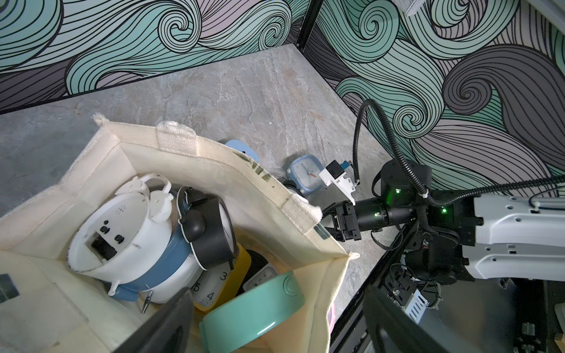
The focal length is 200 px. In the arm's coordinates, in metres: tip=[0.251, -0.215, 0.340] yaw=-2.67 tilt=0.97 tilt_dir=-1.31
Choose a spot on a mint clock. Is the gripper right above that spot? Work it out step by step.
Mint clock: at (253, 308)
Spot straight below the gripper: (232, 289)
Error right in the picture: about 0.014 m
Error up in the picture: about -0.016 m
Picture right, in the arm's axes = (cos(yaw), sin(yaw)) = (cos(-2.67), sin(-2.67)) = (-0.891, -0.454)
Picture up, in the arm's axes = (-sin(yaw), cos(yaw)) = (0.454, -0.891)
Move = error right * picture right + error up * picture up = 0.014 * (-0.891, -0.454) + (-0.016) * (0.454, -0.891) = (-0.020, 0.008) m
Goal = tip + move = (0.251, -0.215) + (-0.020, 0.008) = (0.231, -0.207) m
Length of the move = sqrt((-0.020)^2 + 0.008^2) = 0.022 m
Lined up (within 0.02 m)? 0.022 >= 0.02, so no
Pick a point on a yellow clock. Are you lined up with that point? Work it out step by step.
Yellow clock: at (237, 272)
Spot straight below the gripper: (232, 289)
Error right in the picture: about 0.005 m
Error up in the picture: about 0.021 m
Picture right, in the arm's axes = (cos(yaw), sin(yaw)) = (cos(-2.67), sin(-2.67)) = (-0.891, -0.454)
Picture up, in the arm's axes = (-sin(yaw), cos(yaw)) = (0.454, -0.891)
Move = error right * picture right + error up * picture up = 0.005 * (-0.891, -0.454) + 0.021 * (0.454, -0.891) = (0.005, -0.021) m
Goal = tip + move = (0.251, -0.215) + (0.005, -0.021) = (0.256, -0.236) m
Length of the move = sqrt(0.005^2 + (-0.021)^2) = 0.022 m
Lined up (within 0.02 m)? 0.022 >= 0.02, so no
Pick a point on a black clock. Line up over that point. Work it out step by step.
Black clock: at (211, 233)
Spot straight below the gripper: (232, 289)
Error right in the picture: about -0.039 m
Error up in the picture: about 0.058 m
Picture right, in the arm's axes = (cos(yaw), sin(yaw)) = (cos(-2.67), sin(-2.67)) = (-0.891, -0.454)
Picture up, in the arm's axes = (-sin(yaw), cos(yaw)) = (0.454, -0.891)
Move = error right * picture right + error up * picture up = -0.039 * (-0.891, -0.454) + 0.058 * (0.454, -0.891) = (0.061, -0.034) m
Goal = tip + move = (0.251, -0.215) + (0.061, -0.034) = (0.312, -0.249) m
Length of the move = sqrt(0.061^2 + (-0.034)^2) = 0.070 m
Lined up before the move (within 0.02 m)? 0.070 >= 0.02, so no
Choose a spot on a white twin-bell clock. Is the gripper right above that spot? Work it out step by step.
White twin-bell clock: at (122, 225)
Spot straight below the gripper: (232, 289)
Error right in the picture: about -0.128 m
Error up in the picture: about 0.056 m
Picture right, in the arm's axes = (cos(yaw), sin(yaw)) = (cos(-2.67), sin(-2.67)) = (-0.891, -0.454)
Picture up, in the arm's axes = (-sin(yaw), cos(yaw)) = (0.454, -0.891)
Move = error right * picture right + error up * picture up = -0.128 * (-0.891, -0.454) + 0.056 * (0.454, -0.891) = (0.139, 0.008) m
Goal = tip + move = (0.251, -0.215) + (0.139, 0.008) = (0.390, -0.207) m
Length of the move = sqrt(0.139^2 + 0.008^2) = 0.139 m
Lined up (within 0.02 m)? 0.139 >= 0.02, so no
